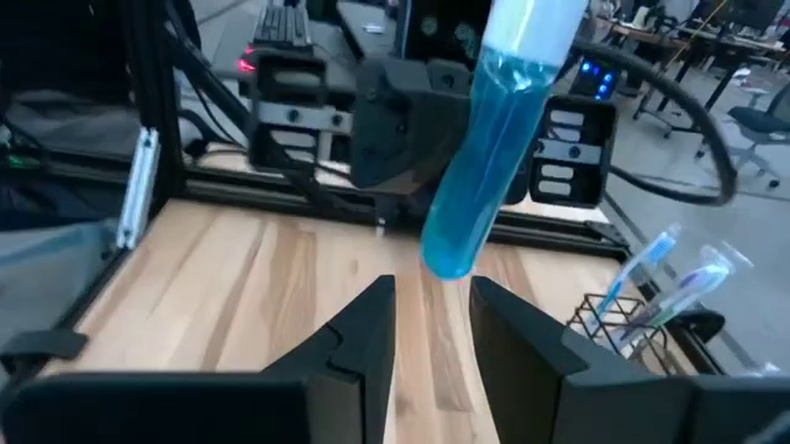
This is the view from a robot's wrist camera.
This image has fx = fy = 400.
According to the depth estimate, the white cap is 10.0 centimeters from the camera.
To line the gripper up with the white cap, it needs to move 2.4 centimeters right.
